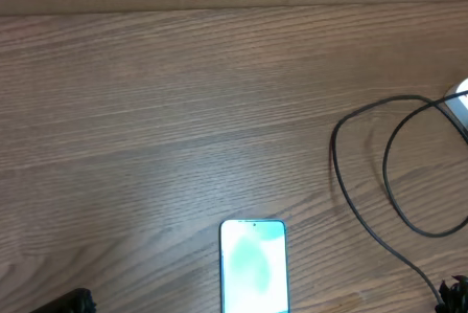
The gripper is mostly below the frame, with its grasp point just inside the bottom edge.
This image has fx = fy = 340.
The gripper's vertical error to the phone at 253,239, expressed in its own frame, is 14.7 cm down.
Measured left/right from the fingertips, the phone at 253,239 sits 0.7 cm left.
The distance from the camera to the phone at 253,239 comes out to 38.0 cm.
